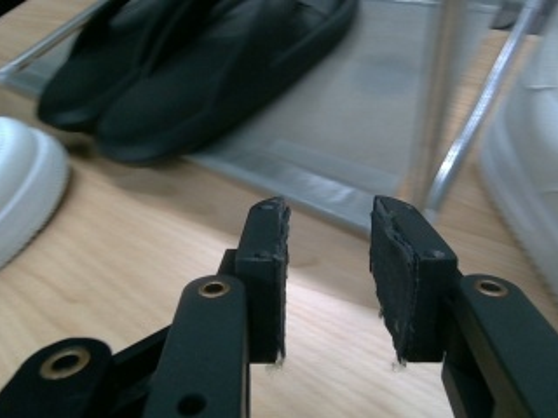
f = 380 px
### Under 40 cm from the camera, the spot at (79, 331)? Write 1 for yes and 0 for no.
1

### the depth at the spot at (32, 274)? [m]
About 0.263 m from the camera.

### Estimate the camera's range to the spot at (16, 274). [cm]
I'd say 26.6 cm.

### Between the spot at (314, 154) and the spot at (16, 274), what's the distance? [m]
Close to 0.219 m.

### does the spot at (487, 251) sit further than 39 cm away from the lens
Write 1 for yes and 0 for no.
0

